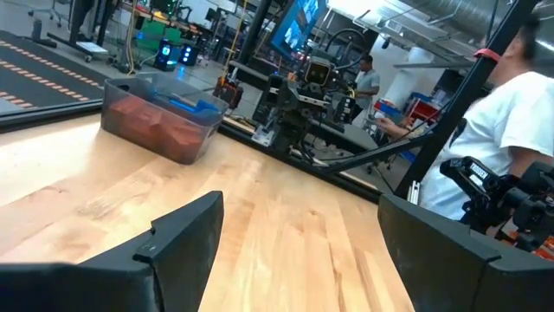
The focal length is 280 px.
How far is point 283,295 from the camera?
0.326 metres

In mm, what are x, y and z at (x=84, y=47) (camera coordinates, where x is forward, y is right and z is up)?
(3546, -2488, 1430)

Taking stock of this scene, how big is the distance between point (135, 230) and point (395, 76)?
543.5 cm

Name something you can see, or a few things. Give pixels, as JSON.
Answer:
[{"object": "white shirt", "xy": [485, 148]}]

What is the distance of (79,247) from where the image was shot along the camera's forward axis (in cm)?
26.9

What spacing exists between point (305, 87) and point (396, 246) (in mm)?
520

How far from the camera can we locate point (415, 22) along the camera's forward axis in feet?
15.565

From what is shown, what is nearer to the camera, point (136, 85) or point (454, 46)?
point (136, 85)

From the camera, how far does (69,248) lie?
0.864 ft

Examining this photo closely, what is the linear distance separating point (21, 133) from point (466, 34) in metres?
5.844

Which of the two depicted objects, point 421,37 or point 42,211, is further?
point 421,37

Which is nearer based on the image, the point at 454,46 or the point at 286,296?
the point at 286,296

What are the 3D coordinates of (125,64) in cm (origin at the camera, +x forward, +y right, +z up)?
(389.8, -215.7, 132.4)

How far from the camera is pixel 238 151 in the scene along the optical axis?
2.251ft

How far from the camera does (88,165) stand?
38.9cm

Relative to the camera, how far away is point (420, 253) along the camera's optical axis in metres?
0.082

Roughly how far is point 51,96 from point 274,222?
2663mm

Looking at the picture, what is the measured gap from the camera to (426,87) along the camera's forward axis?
4929mm
